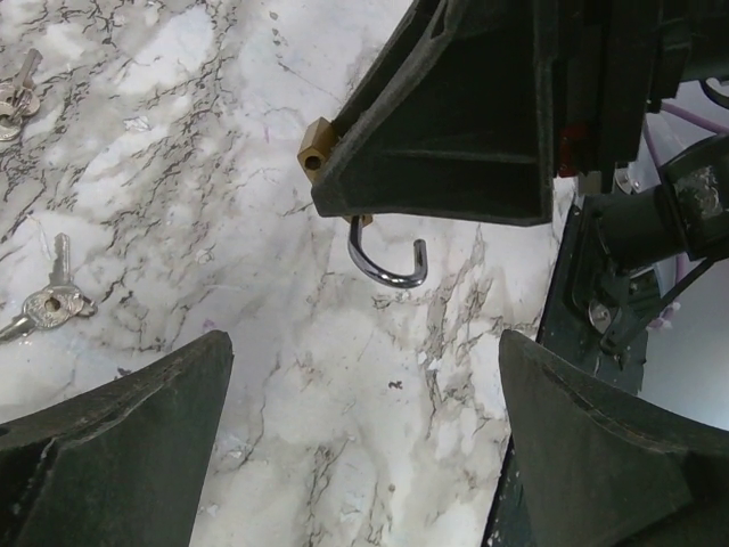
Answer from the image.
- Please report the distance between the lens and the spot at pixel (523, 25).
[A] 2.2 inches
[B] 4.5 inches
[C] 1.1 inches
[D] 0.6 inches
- B
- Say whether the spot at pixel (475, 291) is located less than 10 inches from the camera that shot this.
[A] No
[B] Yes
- A
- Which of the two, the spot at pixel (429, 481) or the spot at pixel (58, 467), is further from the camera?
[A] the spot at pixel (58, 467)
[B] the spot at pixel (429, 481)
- B
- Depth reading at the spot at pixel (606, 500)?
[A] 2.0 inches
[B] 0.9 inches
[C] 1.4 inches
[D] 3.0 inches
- D
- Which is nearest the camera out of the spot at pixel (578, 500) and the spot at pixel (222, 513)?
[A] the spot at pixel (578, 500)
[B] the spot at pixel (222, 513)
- A
